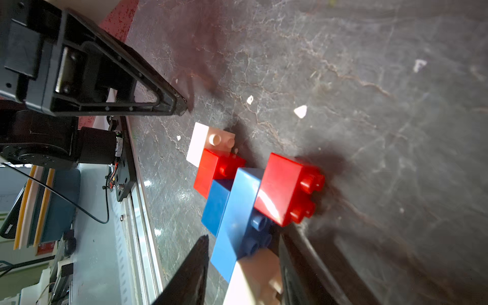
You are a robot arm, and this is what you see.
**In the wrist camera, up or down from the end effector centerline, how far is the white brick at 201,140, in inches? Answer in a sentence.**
To bring the jaws onto the white brick at 201,140 vertically in the wrist view, the gripper should travel 1.3 inches up.

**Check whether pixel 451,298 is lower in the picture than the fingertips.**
Yep.

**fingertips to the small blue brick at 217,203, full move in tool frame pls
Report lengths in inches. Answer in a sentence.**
In gripper coordinates, the offset from the fingertips to the small blue brick at 217,203 is 0.7 inches to the left, 0.2 inches up and 1.1 inches forward.

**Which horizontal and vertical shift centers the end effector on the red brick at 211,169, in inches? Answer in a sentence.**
In its own frame, the gripper should go toward the red brick at 211,169 by 0.9 inches to the left and 0.7 inches up.

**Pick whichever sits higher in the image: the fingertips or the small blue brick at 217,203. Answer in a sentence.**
In the image, the small blue brick at 217,203 appears higher than the fingertips.

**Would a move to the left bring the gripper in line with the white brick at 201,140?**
Yep.

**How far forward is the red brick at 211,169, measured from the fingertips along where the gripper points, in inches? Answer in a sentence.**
The gripper's remaining advance to be level with the red brick at 211,169 is 1.8 inches.

